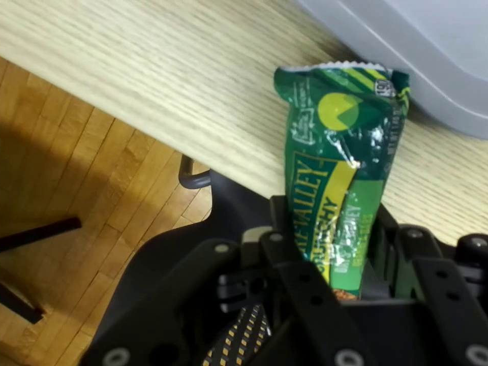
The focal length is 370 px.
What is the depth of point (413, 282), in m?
0.101
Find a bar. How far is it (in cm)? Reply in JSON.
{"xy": [334, 148], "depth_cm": 13.1}
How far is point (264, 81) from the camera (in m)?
0.167
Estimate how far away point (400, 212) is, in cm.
19.3
